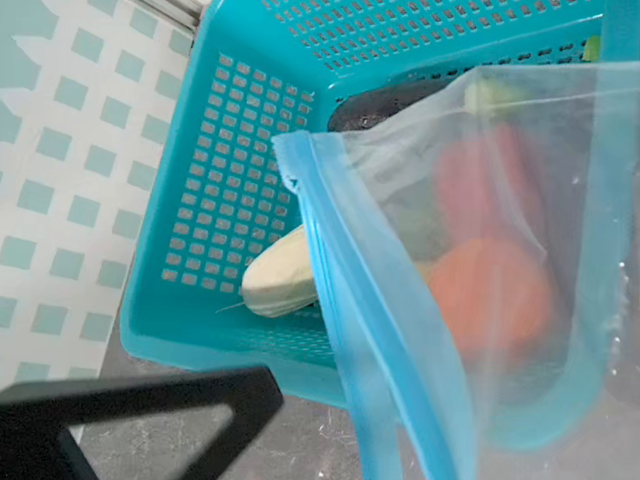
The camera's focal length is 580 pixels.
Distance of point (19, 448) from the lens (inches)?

It's about 7.8 inches away.

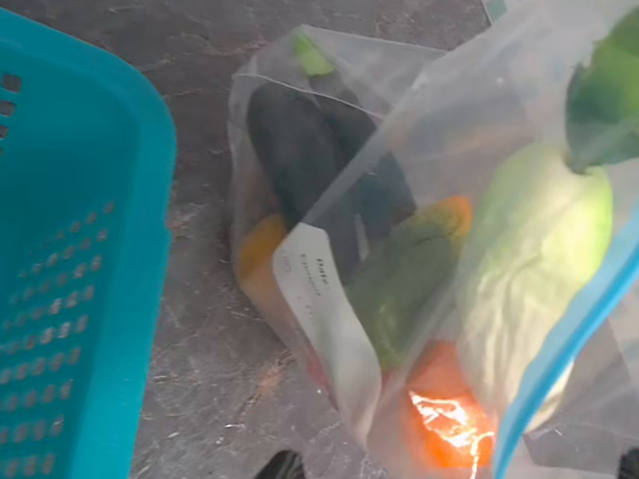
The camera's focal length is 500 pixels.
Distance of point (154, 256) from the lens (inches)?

It's about 8.4 inches away.

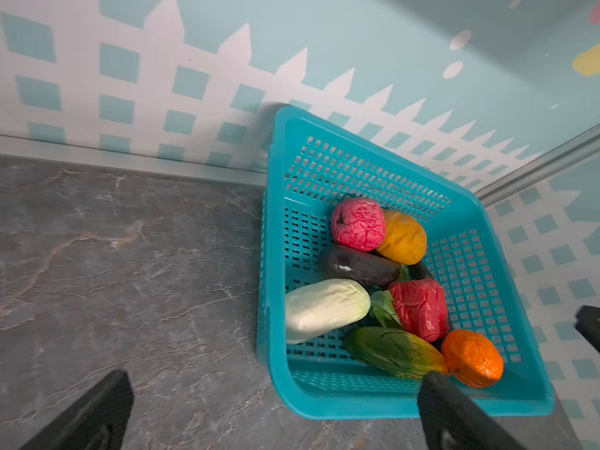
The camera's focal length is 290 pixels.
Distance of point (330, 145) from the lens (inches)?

It's about 13.5 inches away.

